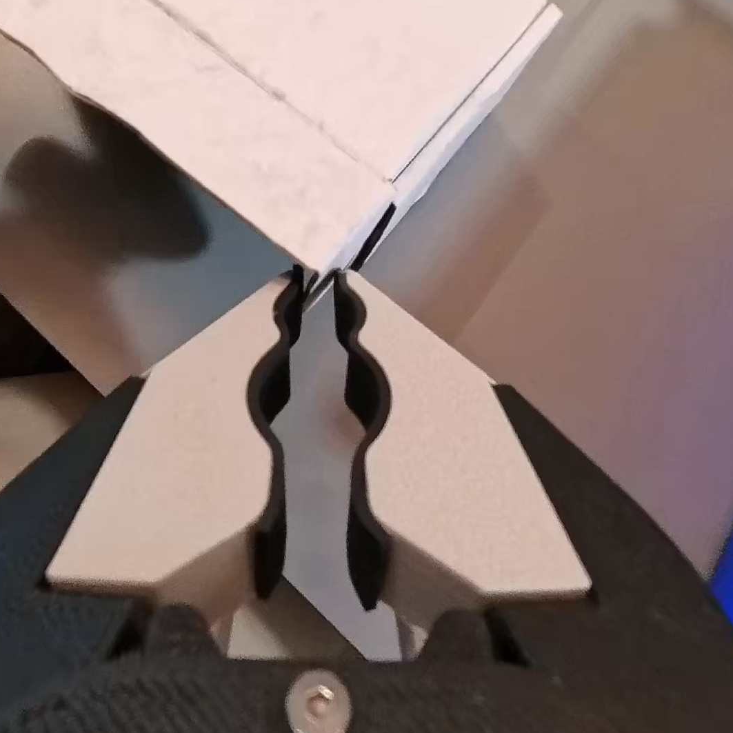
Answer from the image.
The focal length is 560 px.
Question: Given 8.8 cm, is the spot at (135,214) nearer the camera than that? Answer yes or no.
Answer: no

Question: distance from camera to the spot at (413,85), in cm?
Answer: ~16.1 cm

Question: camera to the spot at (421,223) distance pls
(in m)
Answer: ~0.221 m

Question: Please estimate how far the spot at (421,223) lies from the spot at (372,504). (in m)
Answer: ~0.165 m

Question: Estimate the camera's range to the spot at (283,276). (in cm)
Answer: ~12.4 cm

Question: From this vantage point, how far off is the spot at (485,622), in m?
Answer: ~0.064 m

